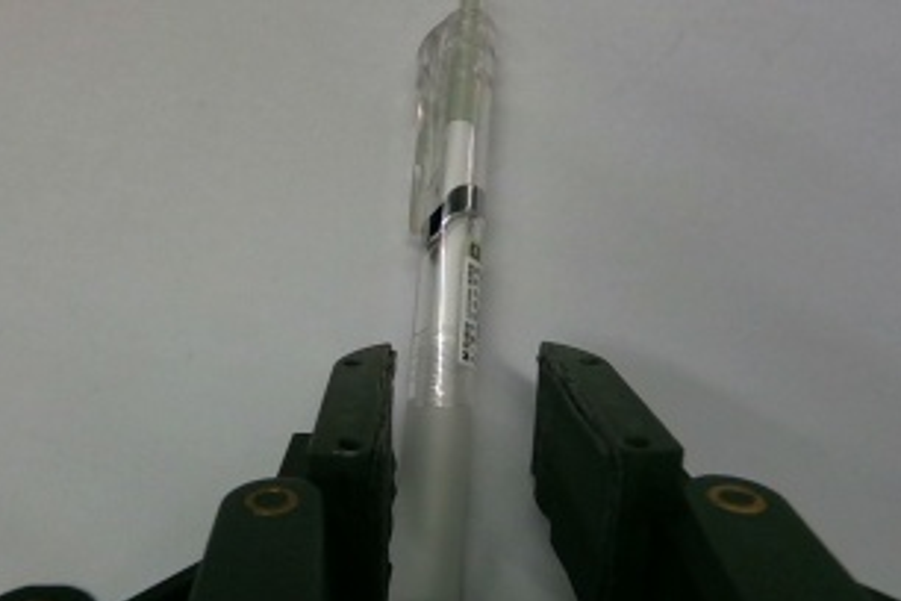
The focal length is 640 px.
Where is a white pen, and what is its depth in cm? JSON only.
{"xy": [457, 48], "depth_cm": 13.6}
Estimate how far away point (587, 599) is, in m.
0.08
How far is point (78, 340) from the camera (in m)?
0.13
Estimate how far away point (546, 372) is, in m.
0.09
